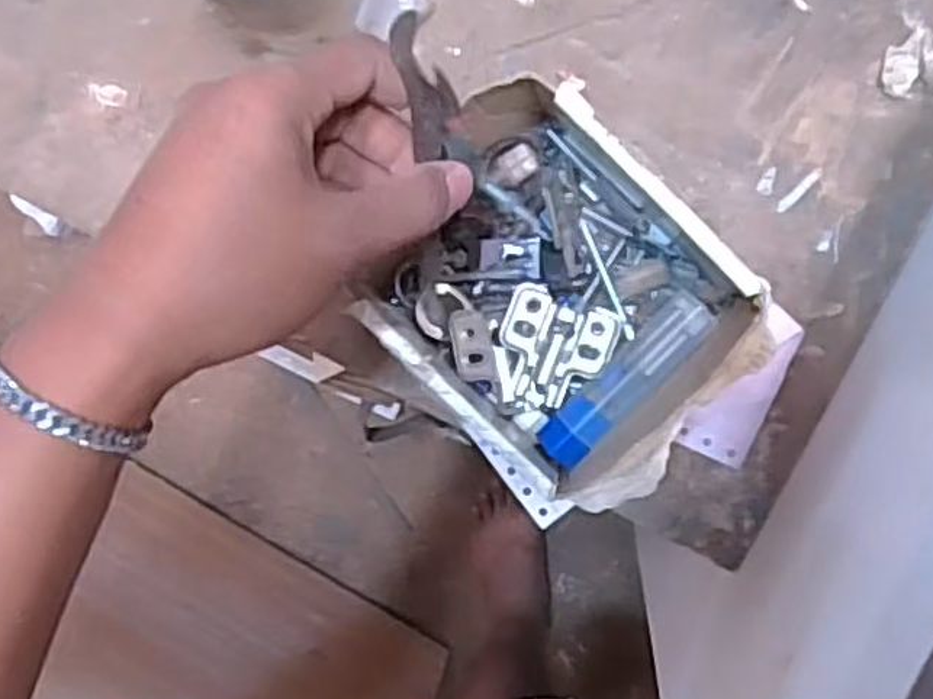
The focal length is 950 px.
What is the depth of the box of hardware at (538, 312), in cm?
41.8
